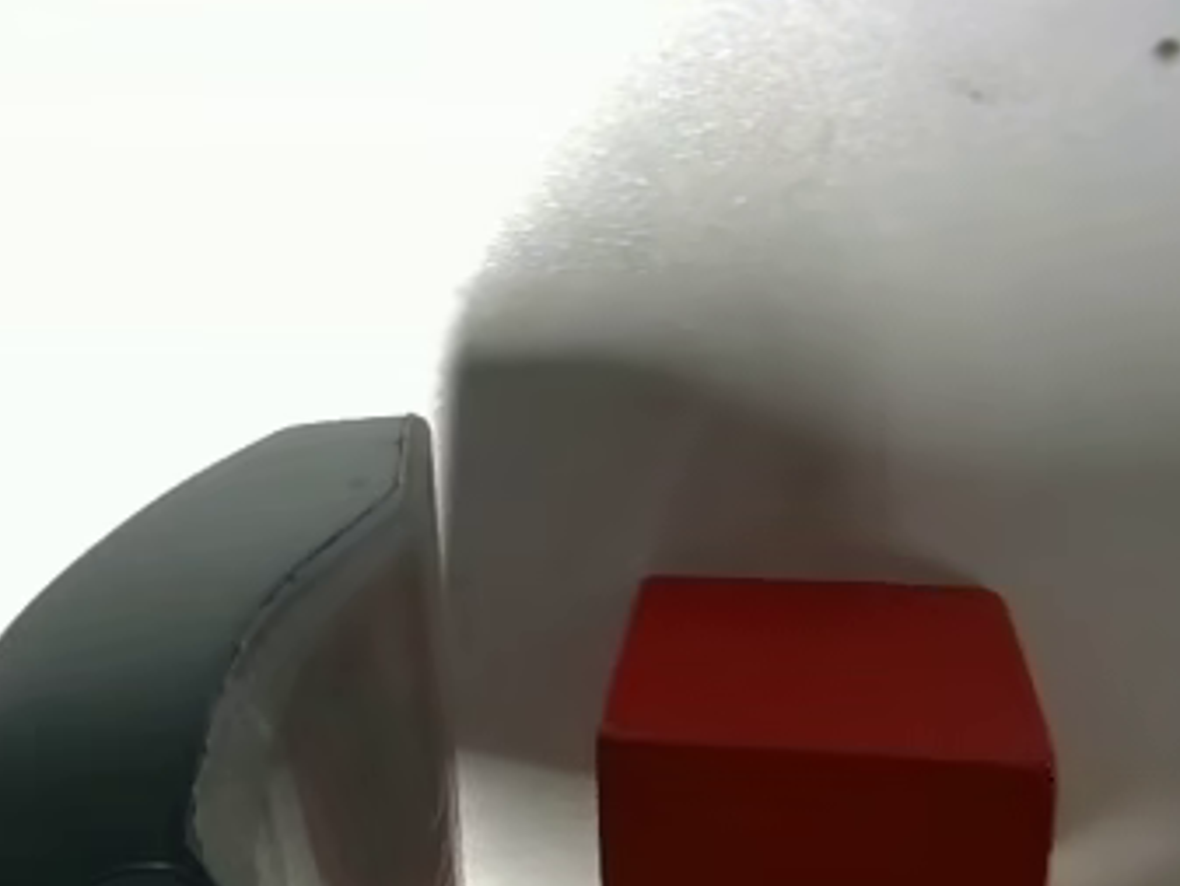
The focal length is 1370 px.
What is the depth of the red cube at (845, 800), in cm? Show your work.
True size ≈ 3.7 cm
Edge pixels: (602, 790), (1053, 809)
Size in pixels = √((1053 − 602)² + (809 − 790)²) = 451 px
Depth = focal length × true size ÷ size in pixels = 1370 × 3.7 ÷ 451 = 11.2 cm
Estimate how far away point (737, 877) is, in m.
0.120
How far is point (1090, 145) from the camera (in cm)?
13.1
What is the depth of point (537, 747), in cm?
17.2
